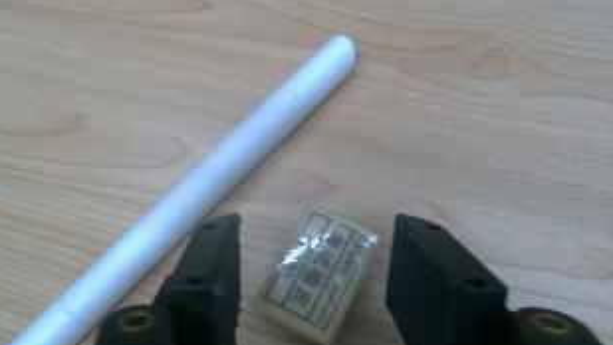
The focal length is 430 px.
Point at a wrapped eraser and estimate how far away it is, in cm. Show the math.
Location: (316, 274)
Edge pixels: (291, 328), (346, 218)
Size in pixels = sqrt((346 - 291)**2 + (328 - 218)**2) = 123 px
Actual size ~ 3.2 cm
Depth = focal length * actual size / size in pixels = 430 * 3.2 / 123 = 11.2 cm
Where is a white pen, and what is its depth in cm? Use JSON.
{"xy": [181, 207], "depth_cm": 12.5}
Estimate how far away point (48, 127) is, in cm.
15.4
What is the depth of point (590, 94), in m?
0.135
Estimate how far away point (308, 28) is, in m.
0.157
